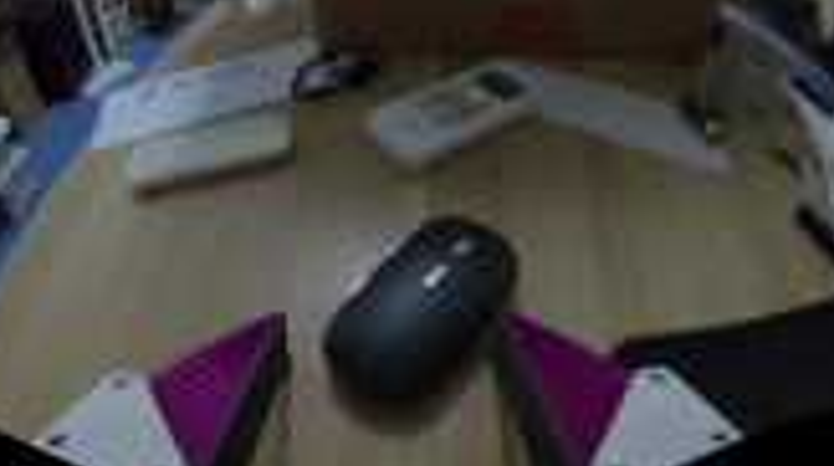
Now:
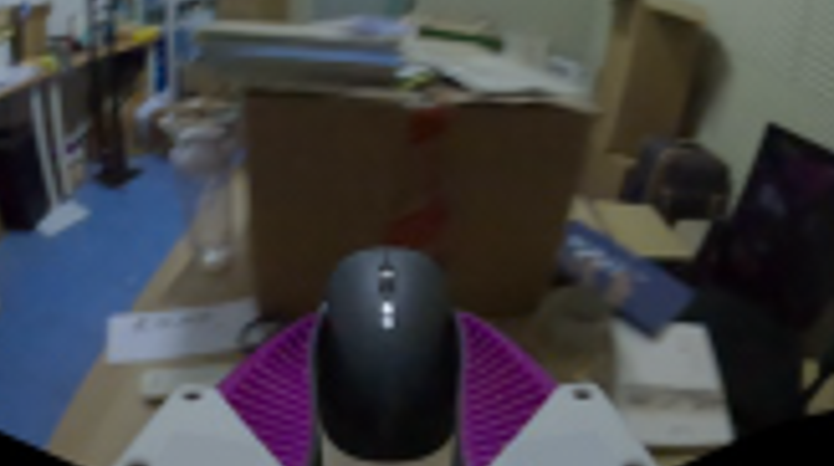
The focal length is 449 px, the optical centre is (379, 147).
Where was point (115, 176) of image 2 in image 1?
[163, 25]
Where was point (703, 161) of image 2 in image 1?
out of view
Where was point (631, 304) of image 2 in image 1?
[800, 70]
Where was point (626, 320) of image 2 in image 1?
[803, 91]
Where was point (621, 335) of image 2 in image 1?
[803, 106]
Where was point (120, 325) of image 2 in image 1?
[117, 100]
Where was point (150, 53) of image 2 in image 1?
out of view
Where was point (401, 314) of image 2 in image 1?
moved
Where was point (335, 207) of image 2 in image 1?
out of view
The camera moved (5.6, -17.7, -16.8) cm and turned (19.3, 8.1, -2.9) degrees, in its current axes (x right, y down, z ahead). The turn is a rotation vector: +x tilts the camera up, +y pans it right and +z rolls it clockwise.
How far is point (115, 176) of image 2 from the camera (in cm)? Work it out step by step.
Same point in image 1: (163, 25)
Lens distortion: too large to triangulate
Depth ≈ 231.7 cm
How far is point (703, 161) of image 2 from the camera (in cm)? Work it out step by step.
Same point in image 1: out of view, so can't triangulate
Depth ≈ 150.2 cm
